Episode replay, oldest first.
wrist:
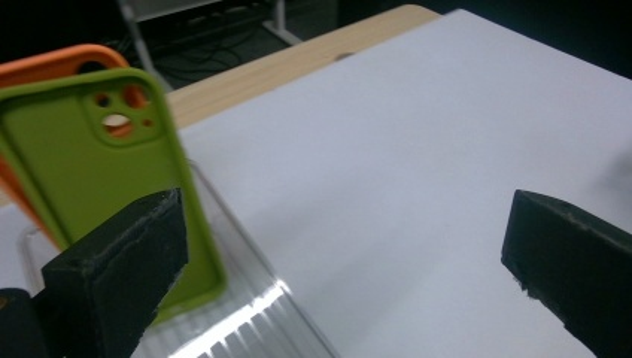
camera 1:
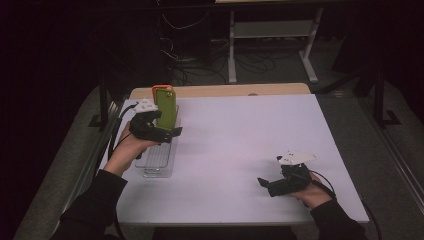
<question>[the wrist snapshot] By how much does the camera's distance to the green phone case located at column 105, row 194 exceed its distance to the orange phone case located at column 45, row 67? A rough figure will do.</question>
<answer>29 mm.</answer>
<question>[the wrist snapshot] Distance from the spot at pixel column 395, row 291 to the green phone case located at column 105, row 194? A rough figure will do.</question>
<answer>198 mm.</answer>
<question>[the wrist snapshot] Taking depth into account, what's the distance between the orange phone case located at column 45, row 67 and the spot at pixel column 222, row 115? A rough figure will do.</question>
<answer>208 mm.</answer>
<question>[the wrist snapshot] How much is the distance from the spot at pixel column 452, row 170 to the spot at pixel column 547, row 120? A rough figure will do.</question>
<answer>157 mm.</answer>
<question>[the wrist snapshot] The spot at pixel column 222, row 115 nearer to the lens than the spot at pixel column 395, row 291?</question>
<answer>No.</answer>
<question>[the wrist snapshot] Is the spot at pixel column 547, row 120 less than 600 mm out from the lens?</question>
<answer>Yes.</answer>
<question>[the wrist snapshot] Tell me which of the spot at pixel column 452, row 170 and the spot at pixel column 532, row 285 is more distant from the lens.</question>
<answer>The spot at pixel column 452, row 170.</answer>
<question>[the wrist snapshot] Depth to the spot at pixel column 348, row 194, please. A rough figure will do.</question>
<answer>291 mm.</answer>
